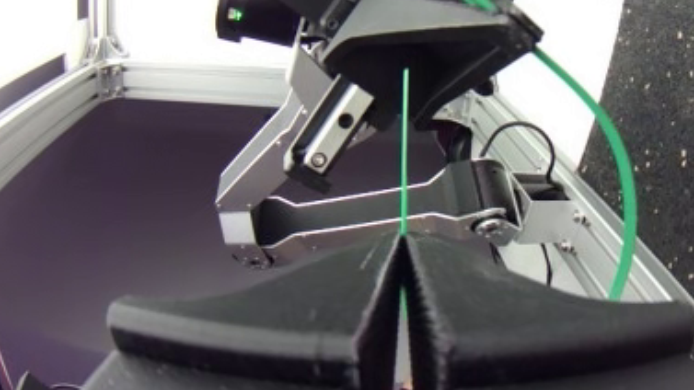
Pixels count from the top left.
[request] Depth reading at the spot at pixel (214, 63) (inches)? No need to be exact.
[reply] 28 inches from the camera.
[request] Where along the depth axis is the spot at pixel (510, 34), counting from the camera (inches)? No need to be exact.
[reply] Around 3 inches.
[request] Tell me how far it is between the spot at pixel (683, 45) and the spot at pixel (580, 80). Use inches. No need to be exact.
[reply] ~7 inches
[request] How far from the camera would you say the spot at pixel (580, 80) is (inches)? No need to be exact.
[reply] It's roughly 17 inches from the lens.
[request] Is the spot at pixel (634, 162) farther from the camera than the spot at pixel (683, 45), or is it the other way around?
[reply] The spot at pixel (634, 162) sits farther back.
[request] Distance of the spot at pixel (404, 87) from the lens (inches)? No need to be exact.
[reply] The camera is 6 inches from the spot at pixel (404, 87).
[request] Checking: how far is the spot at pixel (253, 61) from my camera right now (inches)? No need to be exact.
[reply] Approximately 29 inches.
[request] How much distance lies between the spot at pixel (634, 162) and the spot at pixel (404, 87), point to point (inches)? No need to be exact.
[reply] Around 13 inches.
